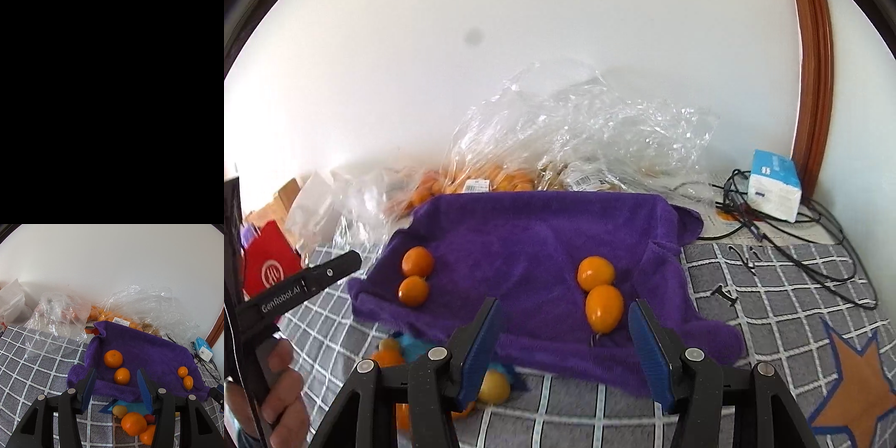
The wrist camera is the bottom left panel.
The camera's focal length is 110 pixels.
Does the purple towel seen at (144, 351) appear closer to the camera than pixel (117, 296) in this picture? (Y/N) Y.
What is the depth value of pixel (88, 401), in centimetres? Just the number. 6.8
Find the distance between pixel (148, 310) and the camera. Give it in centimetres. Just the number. 39.8
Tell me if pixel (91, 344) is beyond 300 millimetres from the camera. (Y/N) N.
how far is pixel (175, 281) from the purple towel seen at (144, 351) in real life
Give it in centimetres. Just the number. 34.7
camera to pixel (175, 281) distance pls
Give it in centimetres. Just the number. 35.6
